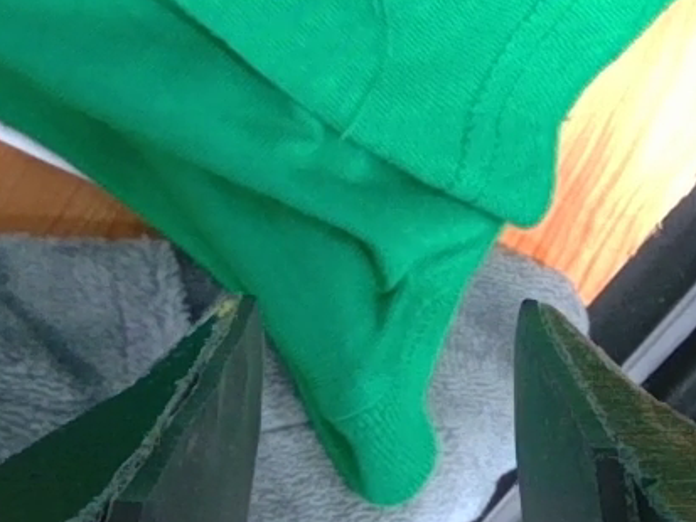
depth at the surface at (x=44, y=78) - 17.6cm
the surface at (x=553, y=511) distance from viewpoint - 10.8cm
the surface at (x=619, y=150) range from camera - 23.6cm
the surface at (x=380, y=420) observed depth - 18.8cm
